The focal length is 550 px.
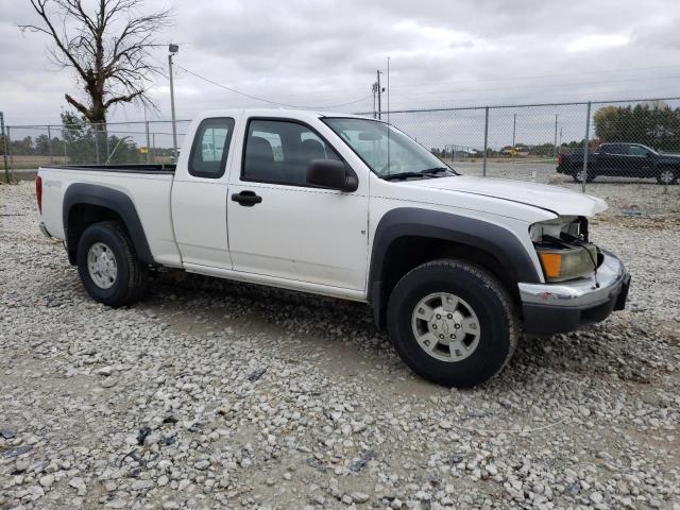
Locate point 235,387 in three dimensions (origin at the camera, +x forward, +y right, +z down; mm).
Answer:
(3668, -695, 879)

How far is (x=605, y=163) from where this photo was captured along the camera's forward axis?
15.9 meters

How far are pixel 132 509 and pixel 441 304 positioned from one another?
6.84 feet

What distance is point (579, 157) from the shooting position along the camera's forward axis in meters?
15.0

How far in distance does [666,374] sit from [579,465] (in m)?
1.45

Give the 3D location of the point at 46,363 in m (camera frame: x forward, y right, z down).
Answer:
(4.06, -2.16, 0.80)

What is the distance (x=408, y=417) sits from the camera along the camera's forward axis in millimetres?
3293

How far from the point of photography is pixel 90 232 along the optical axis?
5.31 metres

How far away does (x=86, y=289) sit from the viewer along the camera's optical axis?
18.1ft

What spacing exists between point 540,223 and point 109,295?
3939 mm

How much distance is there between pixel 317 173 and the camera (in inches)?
144

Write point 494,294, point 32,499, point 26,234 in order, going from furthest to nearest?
point 26,234 → point 494,294 → point 32,499

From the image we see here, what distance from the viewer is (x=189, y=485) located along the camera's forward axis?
2.69 m

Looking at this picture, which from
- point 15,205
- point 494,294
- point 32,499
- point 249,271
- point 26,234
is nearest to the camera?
point 32,499

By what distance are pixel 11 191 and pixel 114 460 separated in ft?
55.4

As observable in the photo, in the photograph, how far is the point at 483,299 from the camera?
3.35 meters

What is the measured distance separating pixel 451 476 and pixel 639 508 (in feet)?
2.78

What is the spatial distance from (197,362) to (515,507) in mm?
2427

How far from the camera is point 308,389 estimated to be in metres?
3.63

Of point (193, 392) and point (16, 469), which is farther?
point (193, 392)

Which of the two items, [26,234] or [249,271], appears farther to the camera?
[26,234]

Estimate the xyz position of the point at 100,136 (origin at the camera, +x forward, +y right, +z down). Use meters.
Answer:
(19.77, -8.58, -4.24)

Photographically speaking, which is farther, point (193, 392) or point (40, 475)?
point (193, 392)
